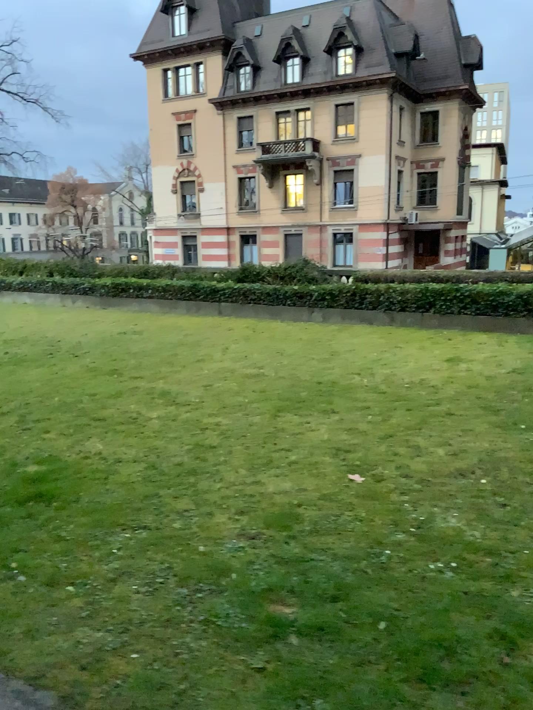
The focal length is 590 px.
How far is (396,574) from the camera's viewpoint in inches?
105

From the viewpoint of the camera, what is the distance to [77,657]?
2174 mm

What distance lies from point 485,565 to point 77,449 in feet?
9.32

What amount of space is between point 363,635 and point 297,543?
730 millimetres

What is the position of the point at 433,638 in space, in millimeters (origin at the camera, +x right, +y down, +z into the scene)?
(630, 1093, 2221)

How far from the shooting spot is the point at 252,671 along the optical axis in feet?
6.86

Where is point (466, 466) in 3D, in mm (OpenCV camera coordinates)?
(1299, 768, 3820)

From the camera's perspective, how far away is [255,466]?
3951mm

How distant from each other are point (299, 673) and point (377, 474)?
71.0 inches

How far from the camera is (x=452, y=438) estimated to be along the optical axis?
4328mm

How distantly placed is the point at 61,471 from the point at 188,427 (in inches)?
43.7

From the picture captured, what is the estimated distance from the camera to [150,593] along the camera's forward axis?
2.57 meters

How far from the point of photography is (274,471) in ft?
12.6

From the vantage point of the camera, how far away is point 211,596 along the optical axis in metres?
2.54

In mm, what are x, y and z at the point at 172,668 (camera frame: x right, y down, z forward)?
(-332, 1146, 2107)

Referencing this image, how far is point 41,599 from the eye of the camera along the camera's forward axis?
2539mm
